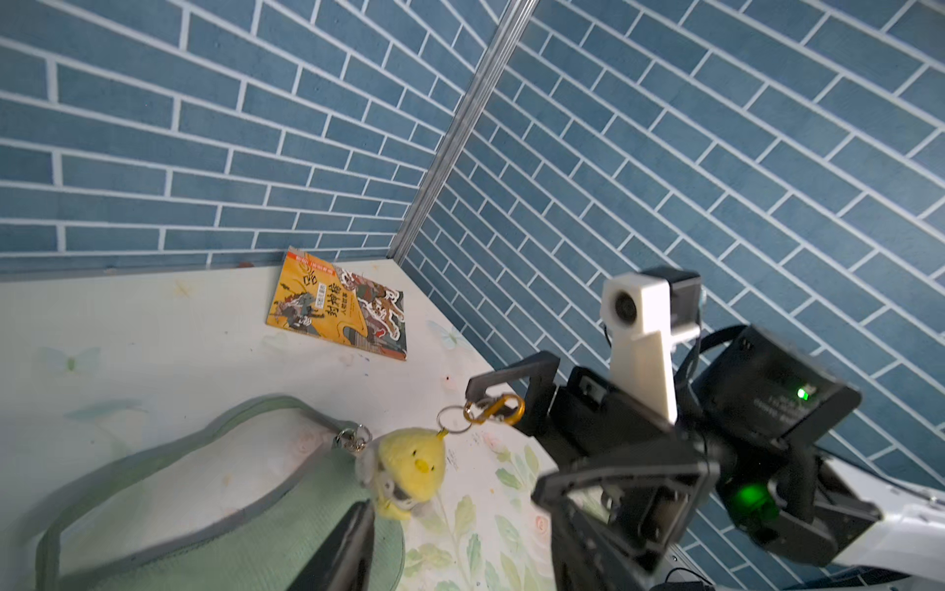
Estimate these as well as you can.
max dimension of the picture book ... 22.4cm
